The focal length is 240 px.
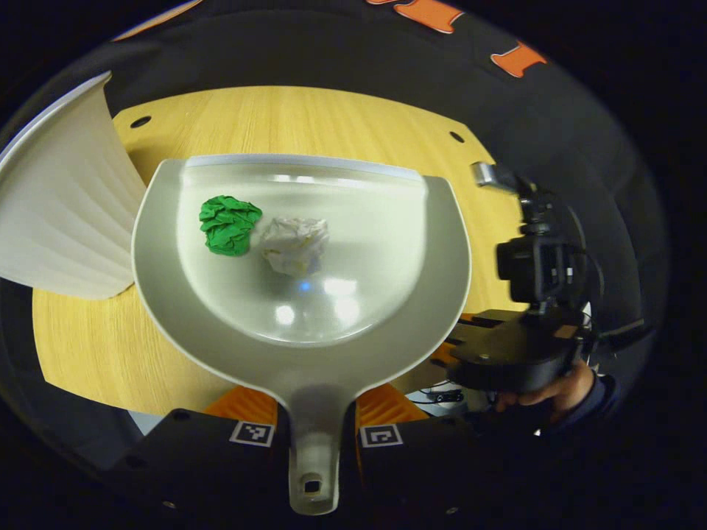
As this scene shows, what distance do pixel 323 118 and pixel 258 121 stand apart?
0.13 metres

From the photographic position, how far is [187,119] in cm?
29.2

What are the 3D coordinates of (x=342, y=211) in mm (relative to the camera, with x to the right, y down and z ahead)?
(-7, -43, 162)

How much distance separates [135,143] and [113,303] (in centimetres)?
34.9

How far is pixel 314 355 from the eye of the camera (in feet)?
0.41

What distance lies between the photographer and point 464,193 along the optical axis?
1.459 ft

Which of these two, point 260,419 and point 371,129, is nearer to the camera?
point 260,419

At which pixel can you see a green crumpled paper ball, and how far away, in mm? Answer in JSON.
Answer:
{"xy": [230, 224], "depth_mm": 129}

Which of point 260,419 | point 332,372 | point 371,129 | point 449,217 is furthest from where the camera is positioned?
point 371,129

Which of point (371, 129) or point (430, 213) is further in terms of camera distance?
point (371, 129)

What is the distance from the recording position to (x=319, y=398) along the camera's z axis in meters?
0.09

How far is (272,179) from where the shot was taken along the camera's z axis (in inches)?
5.79

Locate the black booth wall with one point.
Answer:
(321,51)

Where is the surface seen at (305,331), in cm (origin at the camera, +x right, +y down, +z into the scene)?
(-2.8, 4.7, 13.7)

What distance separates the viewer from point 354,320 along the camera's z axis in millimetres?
147

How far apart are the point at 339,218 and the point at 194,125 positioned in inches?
15.88

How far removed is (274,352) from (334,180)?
0.447 ft

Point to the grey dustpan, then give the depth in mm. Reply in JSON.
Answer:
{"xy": [160, 295], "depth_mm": 93}

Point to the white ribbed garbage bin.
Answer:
(63,214)

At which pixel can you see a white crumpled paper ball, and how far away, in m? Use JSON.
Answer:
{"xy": [294, 244], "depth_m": 0.143}

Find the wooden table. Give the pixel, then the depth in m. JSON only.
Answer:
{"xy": [299, 118], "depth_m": 0.369}

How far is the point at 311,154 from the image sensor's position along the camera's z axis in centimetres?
34.1

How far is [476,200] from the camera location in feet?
1.48
